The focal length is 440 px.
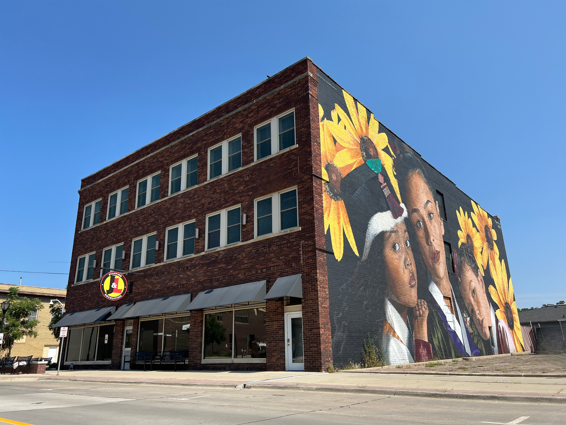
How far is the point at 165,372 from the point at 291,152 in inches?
446

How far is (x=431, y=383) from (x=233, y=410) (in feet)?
17.3

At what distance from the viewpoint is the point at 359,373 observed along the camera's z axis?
15.2m

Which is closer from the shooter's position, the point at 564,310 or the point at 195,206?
the point at 195,206

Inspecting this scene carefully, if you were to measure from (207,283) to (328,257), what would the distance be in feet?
21.4

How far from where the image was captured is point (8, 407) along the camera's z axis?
936 cm

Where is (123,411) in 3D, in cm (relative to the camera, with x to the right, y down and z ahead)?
(-302, 378, 845)

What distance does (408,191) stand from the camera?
85.4 ft

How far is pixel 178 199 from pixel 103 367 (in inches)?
432

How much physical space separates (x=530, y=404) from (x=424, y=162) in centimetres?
2278

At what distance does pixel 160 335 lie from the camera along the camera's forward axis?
22.7 meters

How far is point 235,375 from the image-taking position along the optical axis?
634 inches

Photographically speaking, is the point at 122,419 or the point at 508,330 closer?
the point at 122,419

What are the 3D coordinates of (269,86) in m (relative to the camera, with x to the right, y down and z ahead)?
(-0.62, -5.92, 20.92)

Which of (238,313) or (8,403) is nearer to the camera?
(8,403)

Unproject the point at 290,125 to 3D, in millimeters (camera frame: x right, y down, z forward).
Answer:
(314, -3871, 19781)

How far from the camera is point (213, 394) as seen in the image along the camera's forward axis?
11305 mm

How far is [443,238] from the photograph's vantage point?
29203 mm

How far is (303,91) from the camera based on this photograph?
63.6 feet

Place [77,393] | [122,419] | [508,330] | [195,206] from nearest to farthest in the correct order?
[122,419], [77,393], [195,206], [508,330]

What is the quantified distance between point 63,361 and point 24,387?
1517 centimetres

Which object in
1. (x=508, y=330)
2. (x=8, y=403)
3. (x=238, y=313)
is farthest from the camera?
(x=508, y=330)

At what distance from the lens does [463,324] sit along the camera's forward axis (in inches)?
1122
